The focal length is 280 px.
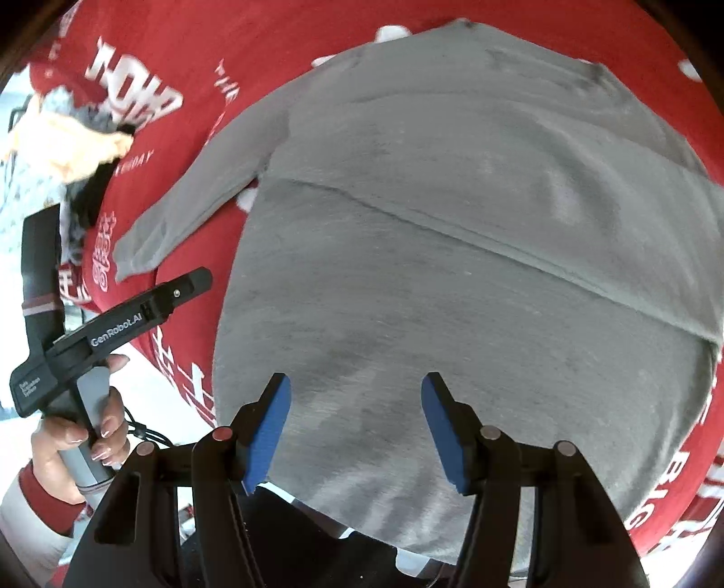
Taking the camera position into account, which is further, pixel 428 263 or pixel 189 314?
pixel 189 314

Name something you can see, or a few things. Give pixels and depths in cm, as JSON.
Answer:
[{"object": "grey sweater", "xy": [453, 253], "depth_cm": 13.3}]

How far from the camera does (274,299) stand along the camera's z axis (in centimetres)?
17.7

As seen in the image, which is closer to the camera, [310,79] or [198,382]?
[310,79]

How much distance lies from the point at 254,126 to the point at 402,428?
10.31 inches

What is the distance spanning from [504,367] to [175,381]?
0.317 metres

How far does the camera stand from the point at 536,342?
11.5cm

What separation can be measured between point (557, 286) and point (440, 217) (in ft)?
0.231

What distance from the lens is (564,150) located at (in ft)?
0.349

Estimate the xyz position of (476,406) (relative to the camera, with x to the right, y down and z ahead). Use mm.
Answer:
(62, 50, 126)

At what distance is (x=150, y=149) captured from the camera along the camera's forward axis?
1.039ft

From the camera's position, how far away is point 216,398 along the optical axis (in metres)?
0.208

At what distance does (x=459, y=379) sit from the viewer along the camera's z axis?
130 mm

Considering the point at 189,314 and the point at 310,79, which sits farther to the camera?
the point at 189,314

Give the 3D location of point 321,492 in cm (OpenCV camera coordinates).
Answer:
(-2.4, 13.5, 17.1)

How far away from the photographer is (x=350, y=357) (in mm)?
156

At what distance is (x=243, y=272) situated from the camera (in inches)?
7.54

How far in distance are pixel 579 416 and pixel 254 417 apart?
0.153 meters
